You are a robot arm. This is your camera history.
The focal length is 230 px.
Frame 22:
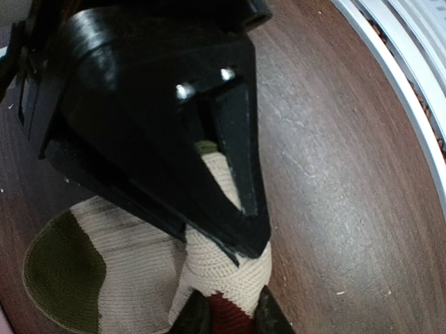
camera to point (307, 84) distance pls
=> 4.5 in
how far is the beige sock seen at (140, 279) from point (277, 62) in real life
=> 5.2 in
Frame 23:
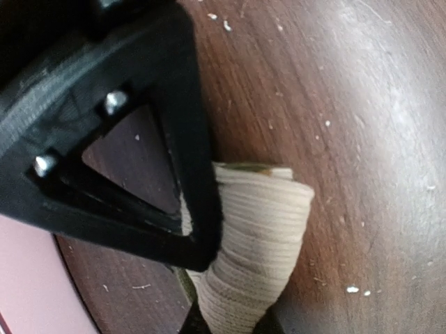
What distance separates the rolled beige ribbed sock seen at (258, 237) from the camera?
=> 2.5 in
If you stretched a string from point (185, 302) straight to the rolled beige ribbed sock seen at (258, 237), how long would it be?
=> 3.2 in
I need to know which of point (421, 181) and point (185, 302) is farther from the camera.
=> Point (185, 302)
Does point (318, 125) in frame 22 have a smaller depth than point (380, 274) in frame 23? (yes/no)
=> No
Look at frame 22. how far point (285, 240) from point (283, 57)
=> 3.8 in
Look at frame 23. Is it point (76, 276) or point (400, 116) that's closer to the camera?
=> Point (400, 116)
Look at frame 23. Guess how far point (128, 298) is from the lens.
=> 5.3 in
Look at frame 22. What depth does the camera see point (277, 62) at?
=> 4.6 in
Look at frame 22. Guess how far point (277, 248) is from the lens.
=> 4.3 in
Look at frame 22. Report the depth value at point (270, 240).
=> 4.3 in
